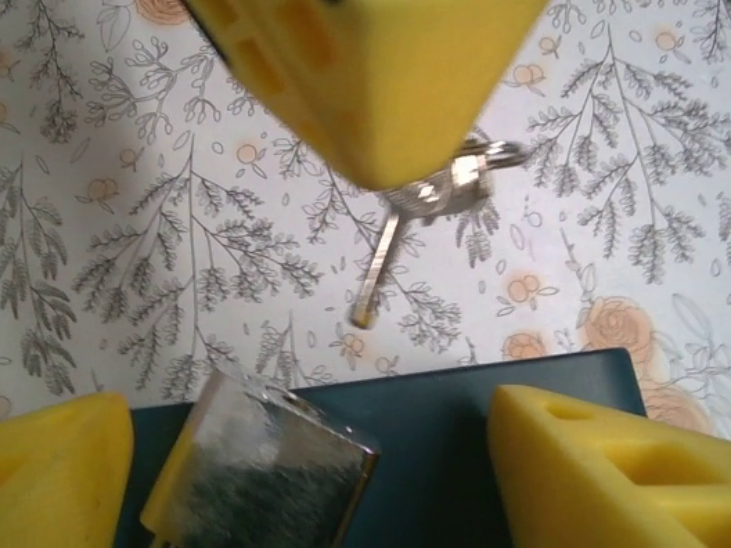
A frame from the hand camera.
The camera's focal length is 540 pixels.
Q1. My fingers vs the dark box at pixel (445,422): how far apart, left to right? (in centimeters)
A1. right by 2.7 cm

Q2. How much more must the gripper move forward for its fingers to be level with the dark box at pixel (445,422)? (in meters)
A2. 0.007 m

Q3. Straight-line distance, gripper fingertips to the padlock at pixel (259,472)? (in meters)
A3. 0.013 m

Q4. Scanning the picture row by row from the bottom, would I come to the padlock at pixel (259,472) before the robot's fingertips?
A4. yes

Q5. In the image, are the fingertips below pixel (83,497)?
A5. no

